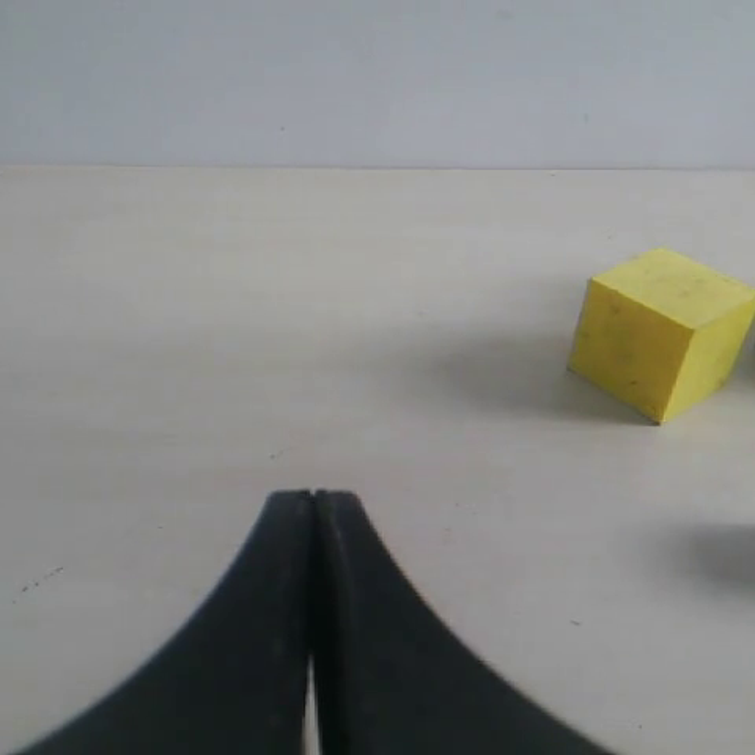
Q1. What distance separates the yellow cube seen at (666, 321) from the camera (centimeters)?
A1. Approximately 37.3 cm.

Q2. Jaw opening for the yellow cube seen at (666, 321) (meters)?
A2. Around 0.085 m across.

